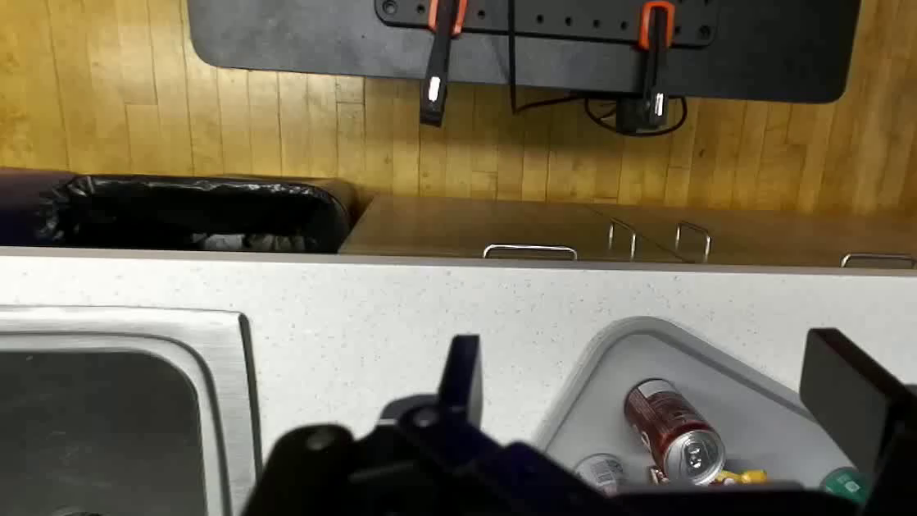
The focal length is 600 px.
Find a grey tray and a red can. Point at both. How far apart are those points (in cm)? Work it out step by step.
Grey tray: at (777, 441), depth ≈ 62.8 cm
Red can: at (675, 431), depth ≈ 48.9 cm
Offset in the image plane ≈ 14.7 cm
Depth offset = 62.8 − 48.9 = 13.9 cm
Distance = √(offset in the image plane² + depth offset²) = √(14.7² + 13.9²) = 20.2 cm
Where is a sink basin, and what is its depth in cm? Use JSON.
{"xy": [129, 449], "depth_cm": 61.8}
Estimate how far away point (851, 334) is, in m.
0.612
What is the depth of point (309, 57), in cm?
50.3
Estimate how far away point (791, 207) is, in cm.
149.9
